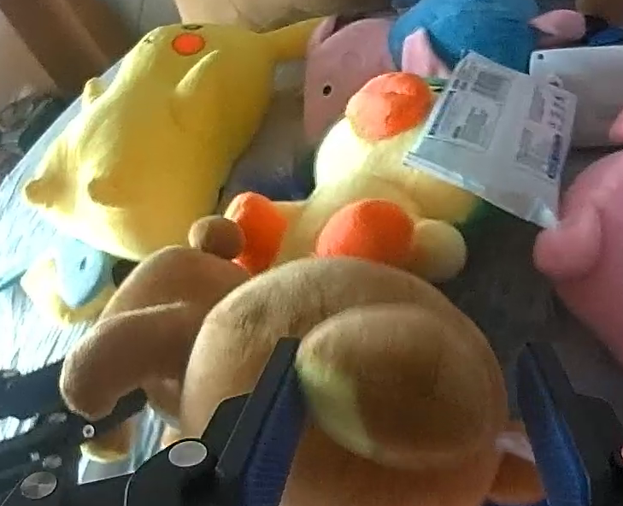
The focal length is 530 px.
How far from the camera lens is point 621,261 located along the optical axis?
0.630 feet

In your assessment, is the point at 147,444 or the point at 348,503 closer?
the point at 348,503

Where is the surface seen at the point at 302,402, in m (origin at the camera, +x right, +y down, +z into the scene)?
(-0.003, 0.032, 0.111)

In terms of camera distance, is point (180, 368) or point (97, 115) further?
point (97, 115)

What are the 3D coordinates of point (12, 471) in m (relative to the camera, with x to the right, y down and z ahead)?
(-0.103, 0.073, 0.145)

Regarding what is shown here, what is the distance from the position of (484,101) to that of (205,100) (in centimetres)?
20.3

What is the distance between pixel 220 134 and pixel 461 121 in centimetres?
20.2

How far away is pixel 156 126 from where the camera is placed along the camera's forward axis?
34.9 centimetres

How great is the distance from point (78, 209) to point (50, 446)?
23.3 centimetres

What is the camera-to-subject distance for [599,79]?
26.7cm

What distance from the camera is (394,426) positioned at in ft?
0.338

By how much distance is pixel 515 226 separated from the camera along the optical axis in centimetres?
29.3

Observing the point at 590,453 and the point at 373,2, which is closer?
the point at 590,453

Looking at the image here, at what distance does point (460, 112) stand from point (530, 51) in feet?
0.355

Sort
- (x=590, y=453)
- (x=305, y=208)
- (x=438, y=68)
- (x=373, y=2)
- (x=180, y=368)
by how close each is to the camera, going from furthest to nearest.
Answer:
(x=373, y=2) > (x=438, y=68) > (x=305, y=208) > (x=180, y=368) > (x=590, y=453)

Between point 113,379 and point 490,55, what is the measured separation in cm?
27.4

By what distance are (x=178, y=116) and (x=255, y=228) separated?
5.71 inches

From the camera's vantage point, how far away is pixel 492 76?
0.834ft

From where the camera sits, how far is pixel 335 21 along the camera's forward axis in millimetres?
386

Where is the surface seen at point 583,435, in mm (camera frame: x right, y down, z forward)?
(43, 31, 75)

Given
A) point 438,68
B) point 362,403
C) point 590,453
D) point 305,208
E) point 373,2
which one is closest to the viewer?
point 590,453

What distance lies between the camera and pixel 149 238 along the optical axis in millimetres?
359

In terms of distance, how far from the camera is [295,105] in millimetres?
427
